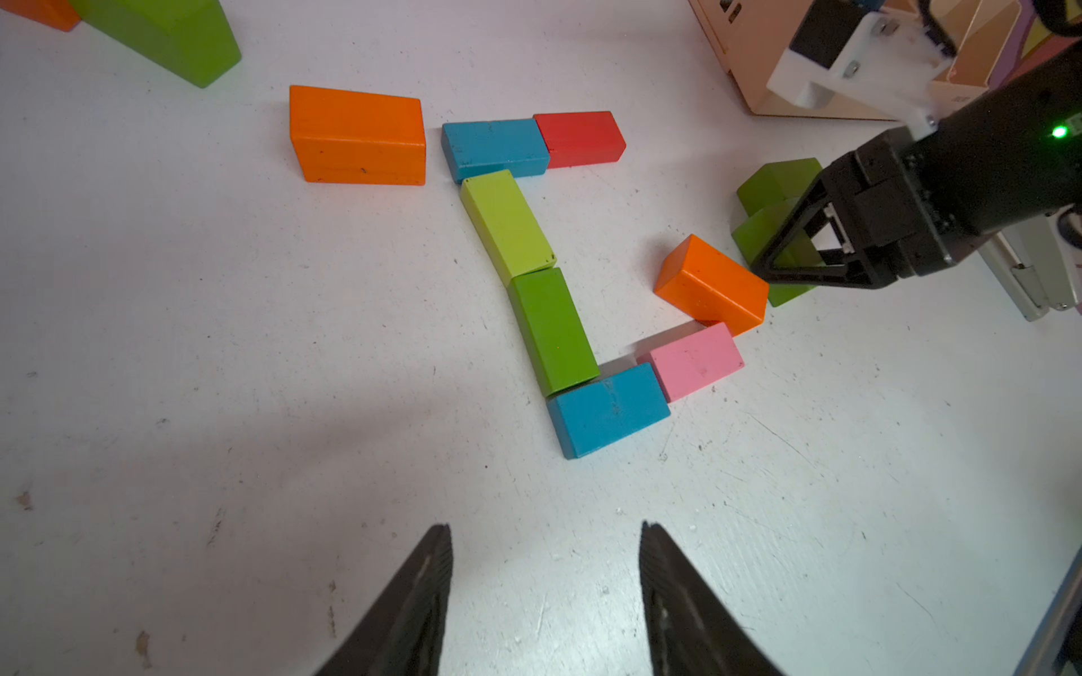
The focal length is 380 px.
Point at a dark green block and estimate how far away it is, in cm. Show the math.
Location: (553, 330)
Edges: (533, 273), (572, 387)
Size in pixels = sqrt((572 - 533)^2 + (387 - 273)^2) = 120 px
Physical size ≈ 6.0 cm
Depth = focal length * physical size / size in pixels = 380 * 6.0 / 120 = 19.0 cm
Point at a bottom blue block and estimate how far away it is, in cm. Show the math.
Location: (610, 409)
Edges: (556, 431), (661, 389)
Size in pixels = sqrt((661 - 556)^2 + (431 - 389)^2) = 113 px
Physical size ≈ 6.1 cm
Depth = focal length * physical size / size in pixels = 380 * 6.1 / 113 = 20.5 cm
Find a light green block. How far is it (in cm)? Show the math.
Location: (505, 226)
Edges: (480, 175), (530, 272)
Size in pixels = sqrt((530 - 480)^2 + (272 - 175)^2) = 109 px
Physical size ≈ 6.0 cm
Depth = focal length * physical size / size in pixels = 380 * 6.0 / 109 = 20.9 cm
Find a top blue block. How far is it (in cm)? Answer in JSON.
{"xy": [494, 147], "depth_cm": 22.2}
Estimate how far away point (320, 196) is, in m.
0.196
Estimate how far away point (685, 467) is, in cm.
20.8
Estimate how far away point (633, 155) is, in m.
0.278
